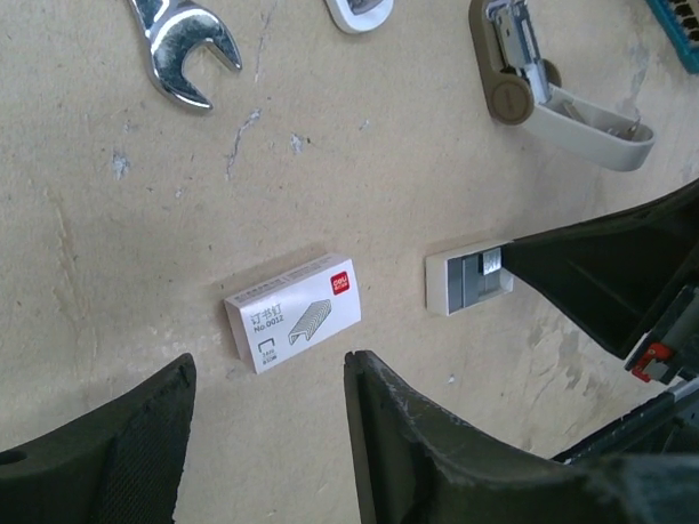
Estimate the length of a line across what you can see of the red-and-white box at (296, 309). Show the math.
True size ~ 3.3 cm
Edges: (281, 274), (312, 346)
Size in the image = sqrt((312 - 281)**2 + (346 - 274)**2) = 78 px
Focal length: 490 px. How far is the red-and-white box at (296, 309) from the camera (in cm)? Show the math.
Distance = focal length * true size / size in the image = 490 * 3.3 / 78 = 20.7 cm
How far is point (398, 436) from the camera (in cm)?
9.7
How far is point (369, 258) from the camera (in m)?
0.23
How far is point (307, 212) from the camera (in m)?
0.21
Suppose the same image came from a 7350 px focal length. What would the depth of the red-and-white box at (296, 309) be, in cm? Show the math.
Distance = focal length * true size / size in the image = 7350 * 3.3 / 78 = 311.0 cm
